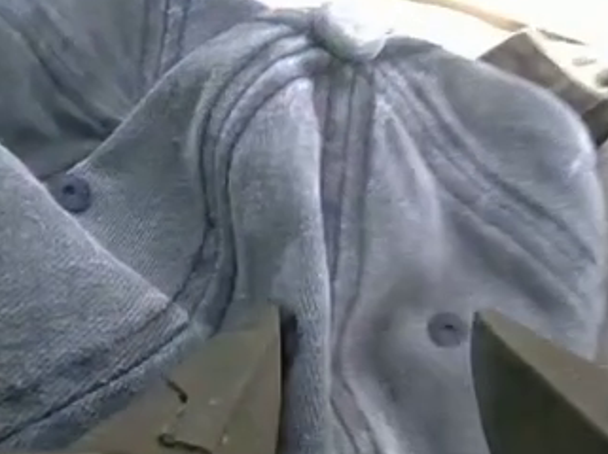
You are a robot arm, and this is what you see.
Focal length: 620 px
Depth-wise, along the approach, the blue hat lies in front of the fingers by 7 millimetres.
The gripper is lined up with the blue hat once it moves 61 millimetres to the left and 11 millimetres up.
